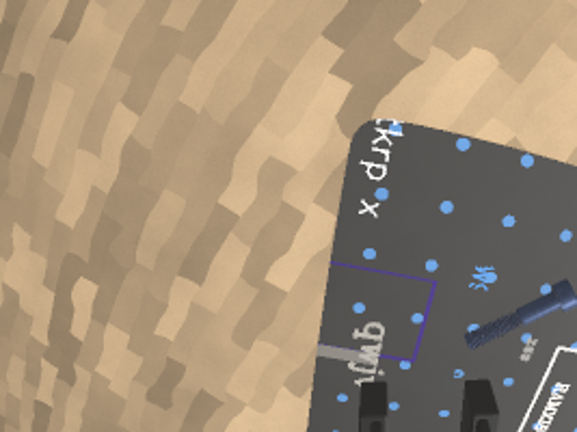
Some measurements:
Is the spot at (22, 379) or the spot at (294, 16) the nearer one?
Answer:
the spot at (294, 16)
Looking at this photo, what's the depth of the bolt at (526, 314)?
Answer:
16.8 centimetres
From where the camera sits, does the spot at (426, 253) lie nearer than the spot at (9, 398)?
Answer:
yes
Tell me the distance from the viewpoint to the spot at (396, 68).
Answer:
16.1 centimetres
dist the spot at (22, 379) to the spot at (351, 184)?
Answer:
22.4 centimetres
